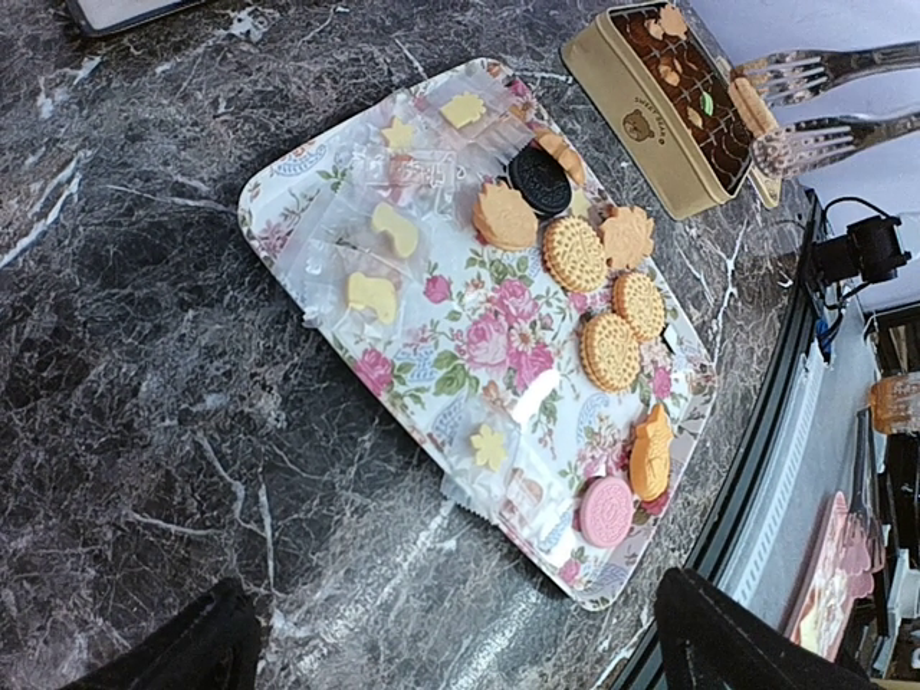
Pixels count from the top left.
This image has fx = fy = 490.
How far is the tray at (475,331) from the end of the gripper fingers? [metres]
About 0.171 metres.
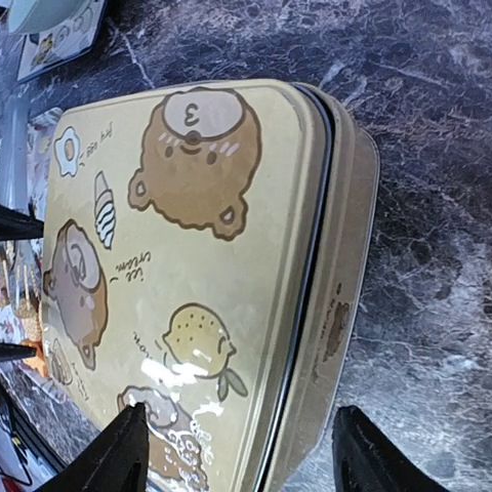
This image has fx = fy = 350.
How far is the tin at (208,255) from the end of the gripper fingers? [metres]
About 0.055 metres.
